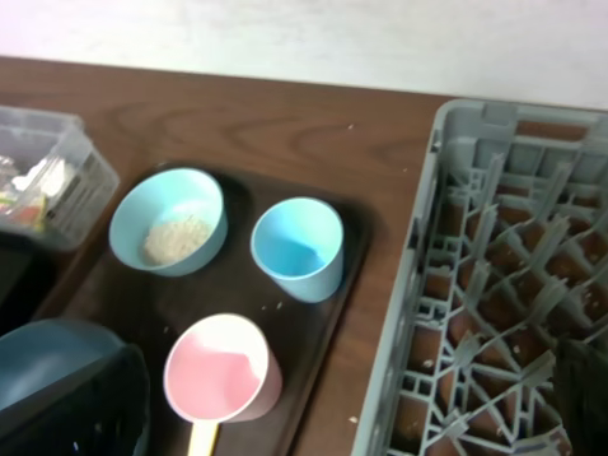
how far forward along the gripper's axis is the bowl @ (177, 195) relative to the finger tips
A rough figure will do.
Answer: About 36 cm
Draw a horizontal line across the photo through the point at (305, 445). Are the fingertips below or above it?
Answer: Above
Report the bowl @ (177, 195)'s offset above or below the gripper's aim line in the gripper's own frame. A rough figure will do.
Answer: 9 cm down
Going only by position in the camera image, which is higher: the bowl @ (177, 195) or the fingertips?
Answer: The bowl @ (177, 195)
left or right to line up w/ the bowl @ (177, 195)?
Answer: Left
